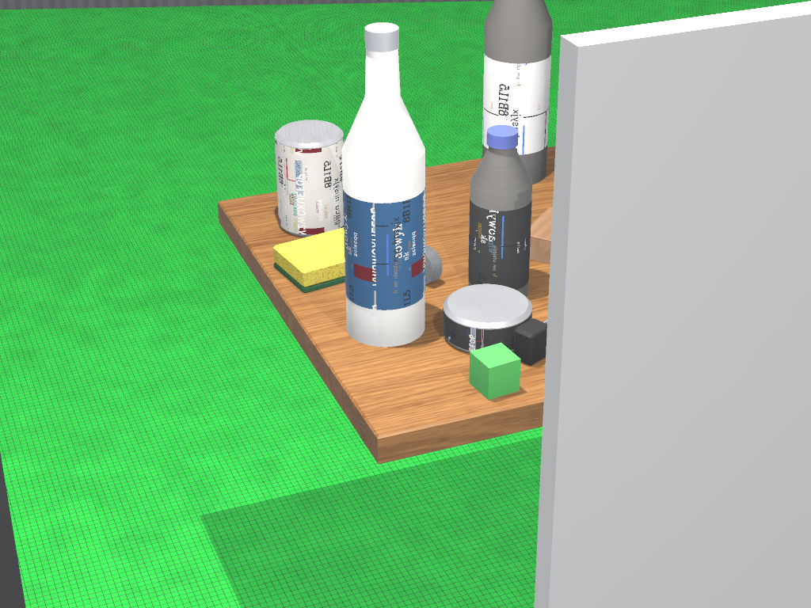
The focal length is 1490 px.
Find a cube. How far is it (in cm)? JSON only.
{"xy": [494, 370], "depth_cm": 132.0}
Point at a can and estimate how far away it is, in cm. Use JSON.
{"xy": [310, 176], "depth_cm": 158.3}
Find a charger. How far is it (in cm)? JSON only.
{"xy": [531, 341], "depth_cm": 136.8}
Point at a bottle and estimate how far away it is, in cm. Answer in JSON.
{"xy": [384, 206], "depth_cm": 134.3}
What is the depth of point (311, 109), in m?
3.611
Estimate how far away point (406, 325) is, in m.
1.410
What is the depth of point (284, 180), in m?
1.597
